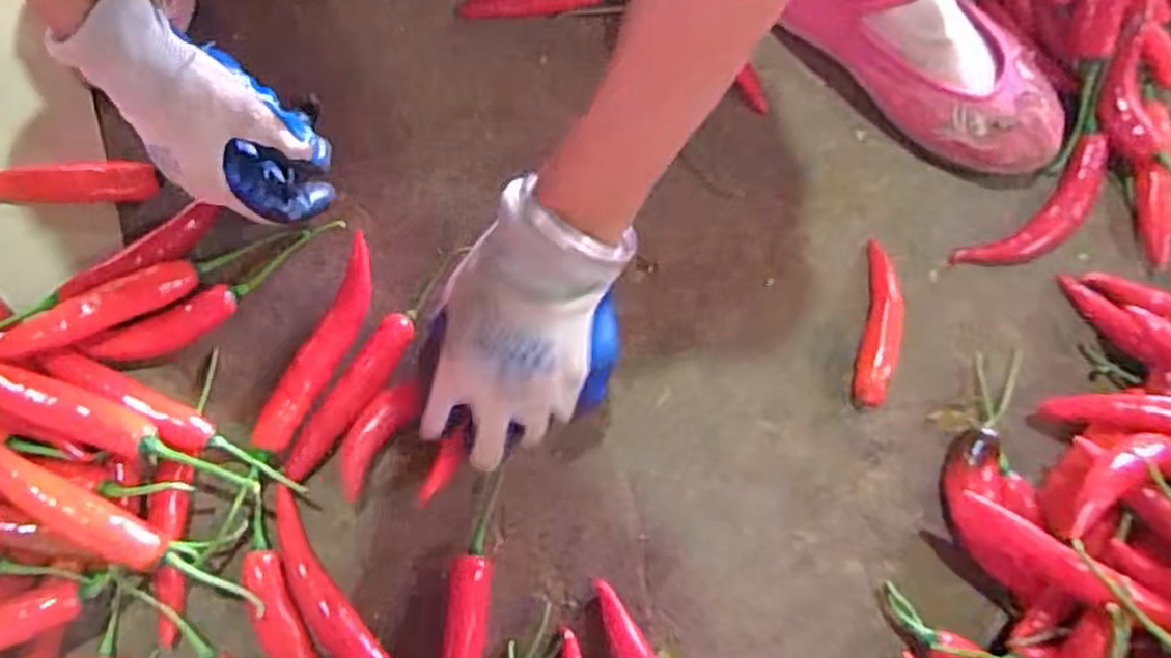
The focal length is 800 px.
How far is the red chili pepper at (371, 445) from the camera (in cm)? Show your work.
Edges: (415, 384), (341, 487)
Real size ~ 7.2 cm
Size in pixels = sqrt((415 - 341)**2 + (487 - 384)**2) = 127 px
Distance from the camera = focal length * real size / size in pixels = 800 * 7.2 / 127 = 45.4 cm
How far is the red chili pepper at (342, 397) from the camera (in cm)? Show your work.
Edges: (410, 317), (288, 477)
Real size ~ 11.6 cm
Size in pixels = sqrt((410 - 288)**2 + (477 - 317)**2) = 201 px
Distance from the camera = focal length * real size / size in pixels = 800 * 11.6 / 201 = 46.2 cm
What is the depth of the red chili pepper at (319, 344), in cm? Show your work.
Edges: (369, 249), (261, 451)
Real size ~ 13.4 cm
Size in pixels = sqrt((369 - 261)**2 + (451 - 249)**2) = 229 px
Distance from the camera = focal length * real size / size in pixels = 800 * 13.4 / 229 = 46.8 cm
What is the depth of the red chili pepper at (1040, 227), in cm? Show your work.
Edges: (964, 265), (1104, 135)
Real size ~ 11.8 cm
Size in pixels = sqrt((1104 - 964)**2 + (265 - 135)**2) = 191 px
Distance from the camera = focal length * real size / size in pixels = 800 * 11.8 / 191 = 49.4 cm
